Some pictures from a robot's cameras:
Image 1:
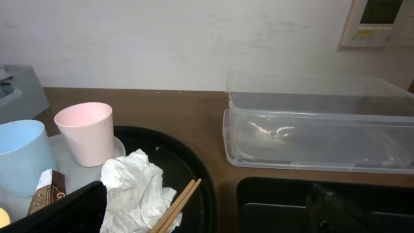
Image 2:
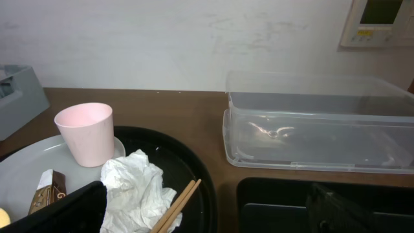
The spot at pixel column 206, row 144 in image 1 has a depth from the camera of 40.1 cm.
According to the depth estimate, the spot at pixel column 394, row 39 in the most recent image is 53.1 cm from the camera.
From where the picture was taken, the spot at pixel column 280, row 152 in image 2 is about 34.2 cm away.
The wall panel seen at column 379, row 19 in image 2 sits 50.9 cm from the camera.
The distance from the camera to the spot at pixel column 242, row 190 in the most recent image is 26.9 cm.
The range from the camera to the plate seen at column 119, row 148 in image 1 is 36.1 cm.
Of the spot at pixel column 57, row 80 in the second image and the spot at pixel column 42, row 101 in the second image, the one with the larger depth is the spot at pixel column 57, row 80 in the second image.
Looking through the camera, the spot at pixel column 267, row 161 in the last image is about 34.9 cm away.
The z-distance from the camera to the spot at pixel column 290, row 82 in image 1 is 45.4 cm.
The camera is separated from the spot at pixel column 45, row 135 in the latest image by 41.9 cm.
